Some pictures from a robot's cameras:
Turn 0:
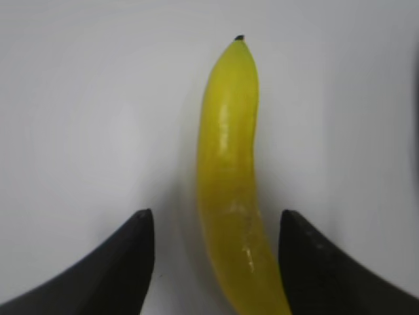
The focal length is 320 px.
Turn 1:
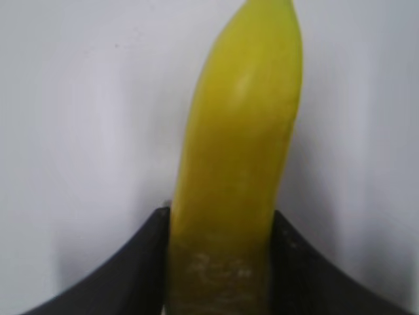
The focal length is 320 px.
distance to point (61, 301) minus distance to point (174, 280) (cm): -5.2
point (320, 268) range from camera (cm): 8.0
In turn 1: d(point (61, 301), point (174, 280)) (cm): 5.8
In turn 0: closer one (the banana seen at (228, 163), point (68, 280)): point (68, 280)
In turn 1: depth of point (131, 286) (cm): 7.2
